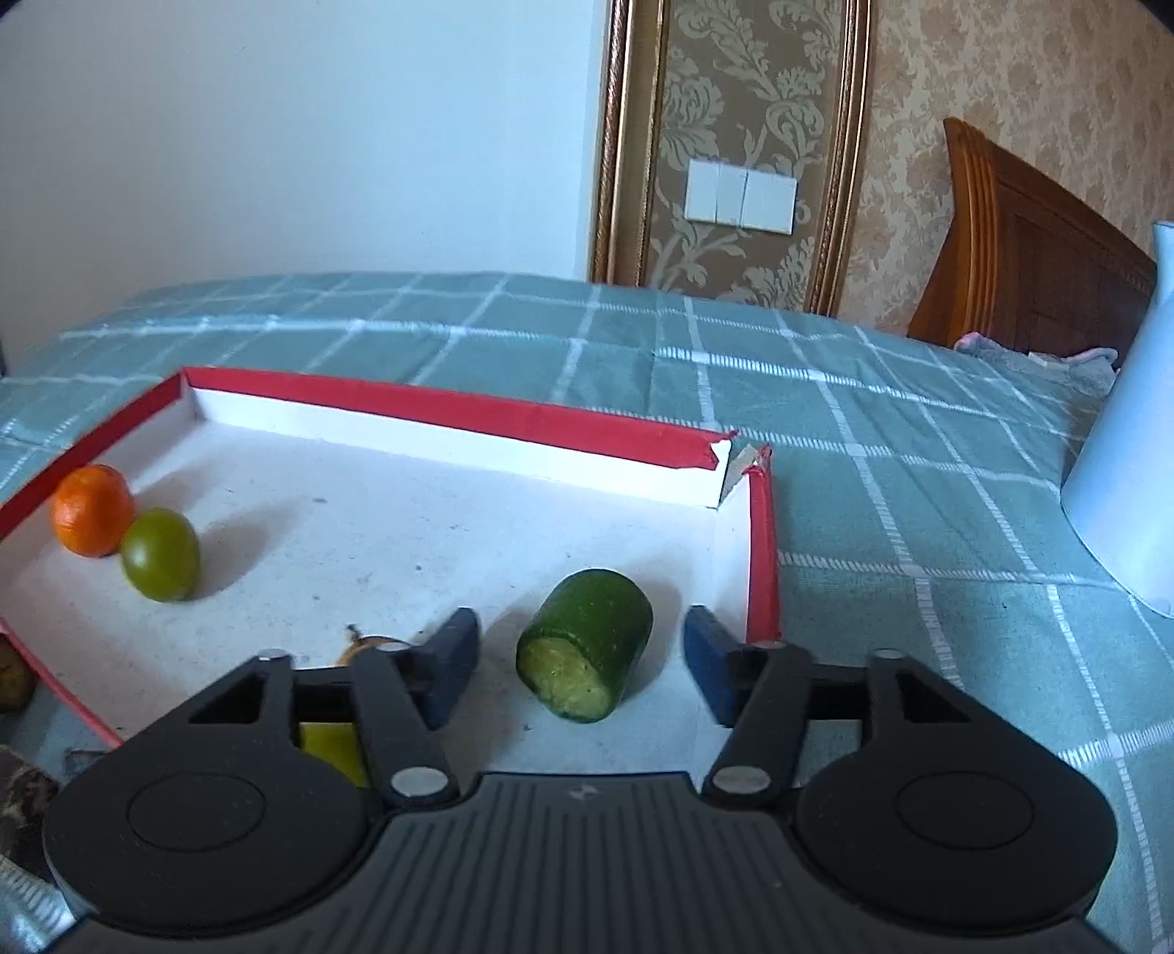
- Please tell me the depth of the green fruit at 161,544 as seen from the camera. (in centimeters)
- The depth is 15 cm.
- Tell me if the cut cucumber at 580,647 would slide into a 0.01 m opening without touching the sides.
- no
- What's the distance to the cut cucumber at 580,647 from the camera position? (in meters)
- I'd say 0.14 m.
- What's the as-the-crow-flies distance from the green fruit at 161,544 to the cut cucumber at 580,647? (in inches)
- My estimate is 6 in.
